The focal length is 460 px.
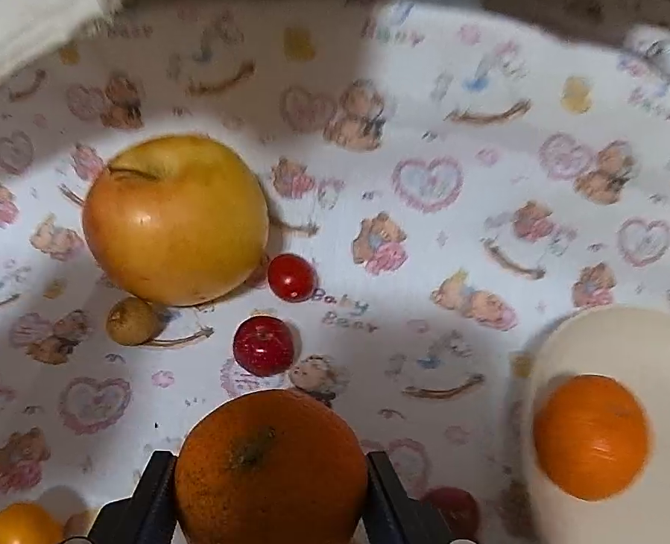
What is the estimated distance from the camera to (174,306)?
0.709 ft

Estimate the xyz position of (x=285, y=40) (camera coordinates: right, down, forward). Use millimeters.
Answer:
(-20, -112, 200)

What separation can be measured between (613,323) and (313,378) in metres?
0.160

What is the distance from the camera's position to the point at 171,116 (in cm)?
23.3

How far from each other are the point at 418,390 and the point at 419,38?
160 millimetres

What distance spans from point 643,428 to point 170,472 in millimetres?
166

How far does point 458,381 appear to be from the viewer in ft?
0.673

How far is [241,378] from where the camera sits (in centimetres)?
19.9

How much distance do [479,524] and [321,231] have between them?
0.564 feet

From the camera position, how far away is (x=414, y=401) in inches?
7.69

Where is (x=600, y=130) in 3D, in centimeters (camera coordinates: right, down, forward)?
(13.3, -7.5, 19.4)

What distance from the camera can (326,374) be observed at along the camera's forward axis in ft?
0.667

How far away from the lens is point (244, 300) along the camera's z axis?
236 millimetres

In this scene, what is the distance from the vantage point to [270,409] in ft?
0.322

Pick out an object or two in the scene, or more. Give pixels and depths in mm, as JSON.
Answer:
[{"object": "big yellow-orange apple", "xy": [174, 218], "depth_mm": 183}, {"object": "large orange", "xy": [270, 481], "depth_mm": 86}, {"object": "yellow tomato", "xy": [23, 533], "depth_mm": 110}]

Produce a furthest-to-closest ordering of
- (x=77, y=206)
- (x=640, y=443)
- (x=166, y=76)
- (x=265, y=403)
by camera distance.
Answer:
(x=77, y=206) → (x=166, y=76) → (x=640, y=443) → (x=265, y=403)

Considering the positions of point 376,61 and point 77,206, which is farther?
point 77,206

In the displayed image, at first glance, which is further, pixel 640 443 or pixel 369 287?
pixel 369 287
